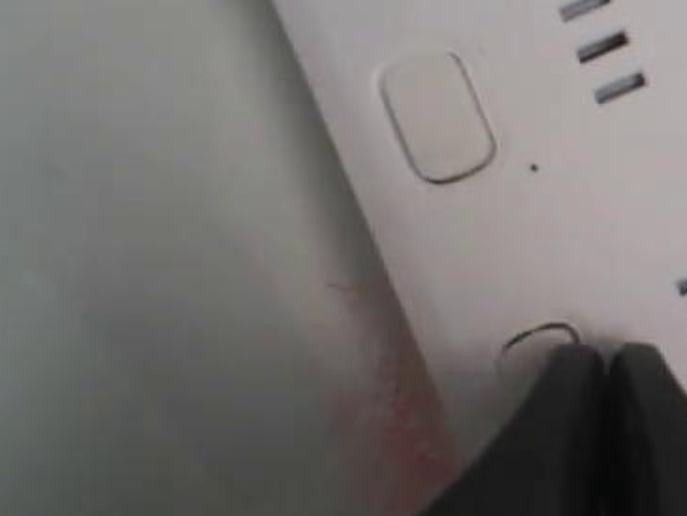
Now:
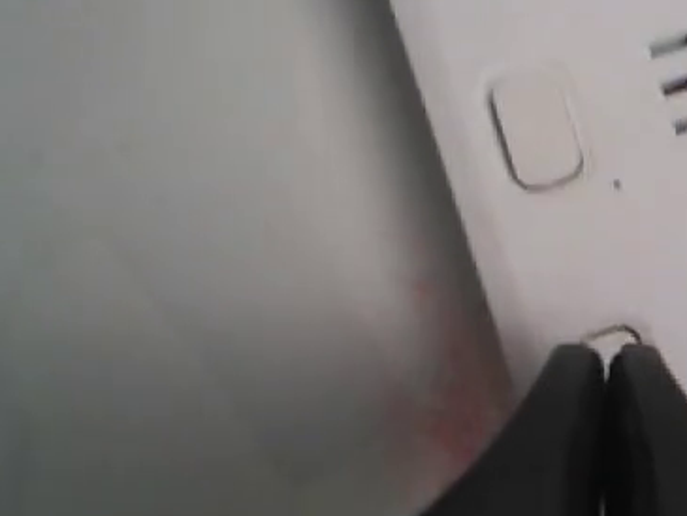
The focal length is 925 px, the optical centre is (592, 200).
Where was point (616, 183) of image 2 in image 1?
[534, 167]
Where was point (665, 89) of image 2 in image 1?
[582, 56]
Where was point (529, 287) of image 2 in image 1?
[450, 289]
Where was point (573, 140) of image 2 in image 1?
[483, 123]
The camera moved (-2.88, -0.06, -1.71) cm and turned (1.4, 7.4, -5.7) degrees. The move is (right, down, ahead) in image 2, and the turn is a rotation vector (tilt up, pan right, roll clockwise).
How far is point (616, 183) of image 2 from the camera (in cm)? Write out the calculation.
Match in image 1: (534, 167)
Lens distortion: small
Without the rotation = (534, 167) rotated by (-1.4, -7.4, 5.7) degrees = (415, 178)
Shift in x = 415 - 616 = -201 px
Pixels from centre = 415 - 592 = -177 px
Depth = (focal length * move right - pixels from centre * move ahead) / shift = (925 * (-2.88) - (-177) * (-1.71)) / (-201) = (-2664 - 302.67) / (-201) = -2966.67 / (-201) = 14.8 cm
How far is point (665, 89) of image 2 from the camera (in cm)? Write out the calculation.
Match in image 1: (582, 56)
Lens distortion: small
Without the rotation = (582, 56) rotated by (-1.4, -7.4, 5.7) degrees = (476, 72)
Shift in x = 476 - 665 = -189 px
Pixels from centre = 476 - 592 = -116 px
Depth = (focal length * move right - pixels from centre * move ahead) / shift = (925 * (-2.88) - (-116) * (-1.71)) / (-189) = (-2664 - 198.36) / (-189) = -2862.36 / (-189) = 15.1 cm
